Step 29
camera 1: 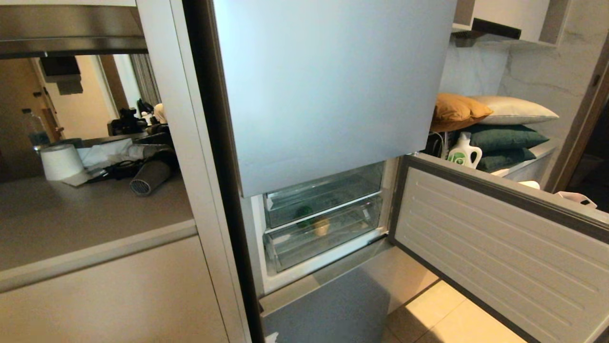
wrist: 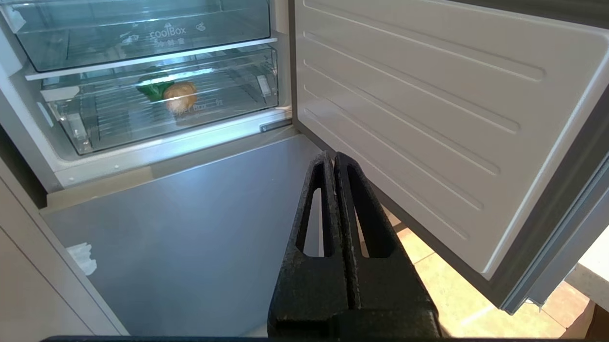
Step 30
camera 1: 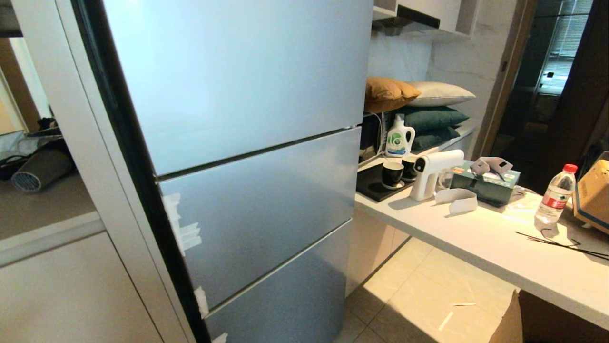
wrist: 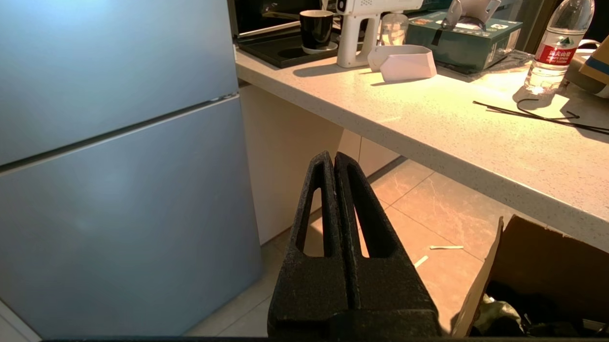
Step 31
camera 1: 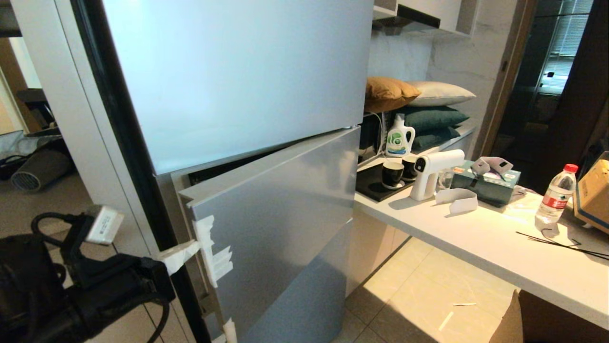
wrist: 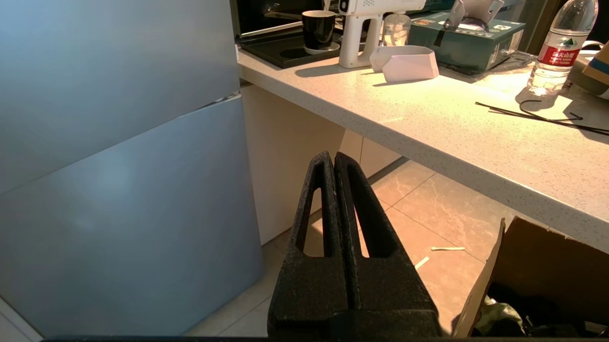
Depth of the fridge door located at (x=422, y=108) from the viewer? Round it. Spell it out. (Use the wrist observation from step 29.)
Forty-one centimetres.
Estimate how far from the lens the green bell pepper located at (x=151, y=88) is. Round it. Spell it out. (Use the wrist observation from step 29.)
Sixty-six centimetres.
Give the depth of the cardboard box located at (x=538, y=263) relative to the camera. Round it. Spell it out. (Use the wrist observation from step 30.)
One hundred three centimetres.
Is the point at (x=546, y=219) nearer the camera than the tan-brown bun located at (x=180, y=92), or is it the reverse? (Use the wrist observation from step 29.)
The point at (x=546, y=219).
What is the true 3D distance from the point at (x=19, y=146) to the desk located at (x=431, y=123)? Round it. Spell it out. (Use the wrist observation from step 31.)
Seventy-four centimetres.
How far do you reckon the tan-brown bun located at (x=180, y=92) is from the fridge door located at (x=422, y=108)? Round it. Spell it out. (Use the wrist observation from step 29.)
Fifty-two centimetres.
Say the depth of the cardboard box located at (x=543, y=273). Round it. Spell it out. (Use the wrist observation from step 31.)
One hundred three centimetres.
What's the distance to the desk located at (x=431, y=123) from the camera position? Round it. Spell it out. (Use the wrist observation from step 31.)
Fifty-seven centimetres.
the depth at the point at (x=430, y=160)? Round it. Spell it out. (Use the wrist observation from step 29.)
Forty-three centimetres.
